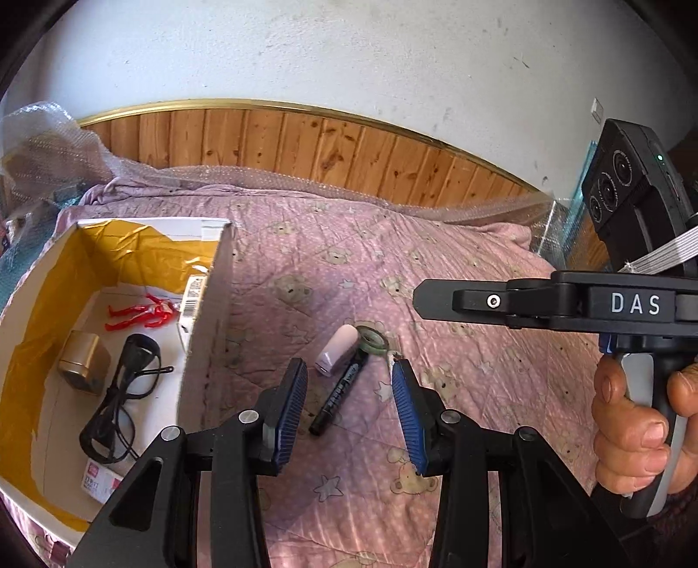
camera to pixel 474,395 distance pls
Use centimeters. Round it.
Estimated at 31 cm.
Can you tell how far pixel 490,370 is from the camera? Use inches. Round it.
The camera is 14 in from pixel 490,370.
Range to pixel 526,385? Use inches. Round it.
Roughly 14 in.
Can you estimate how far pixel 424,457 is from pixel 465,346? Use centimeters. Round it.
Roughly 35 cm in a straight line.
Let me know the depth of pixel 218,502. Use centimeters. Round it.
It's roughly 4 cm from the lens.
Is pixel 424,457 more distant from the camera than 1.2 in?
yes
